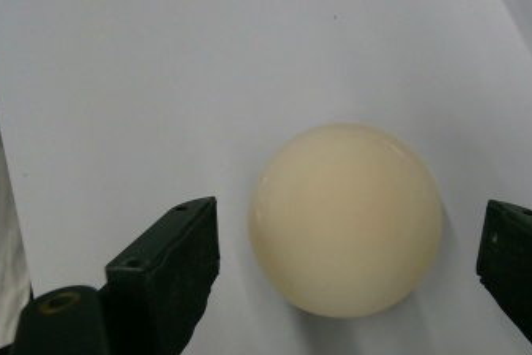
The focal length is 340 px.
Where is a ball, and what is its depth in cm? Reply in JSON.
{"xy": [344, 217], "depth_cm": 10.9}
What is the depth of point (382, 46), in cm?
15.7
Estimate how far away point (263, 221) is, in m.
0.112
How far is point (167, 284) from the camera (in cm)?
6.9
